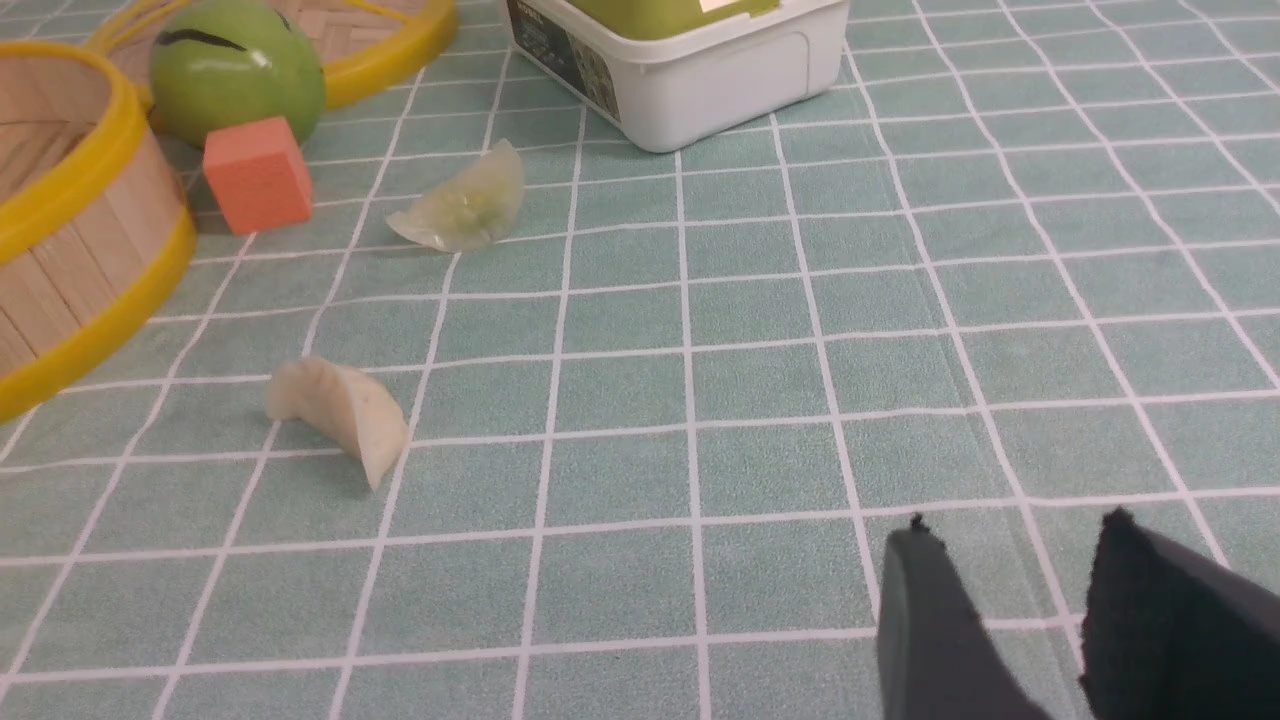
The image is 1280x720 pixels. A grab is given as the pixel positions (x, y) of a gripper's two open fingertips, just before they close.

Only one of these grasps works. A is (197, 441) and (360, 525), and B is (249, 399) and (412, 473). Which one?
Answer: B

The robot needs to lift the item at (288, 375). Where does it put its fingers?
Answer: [[298, 455], [399, 378]]

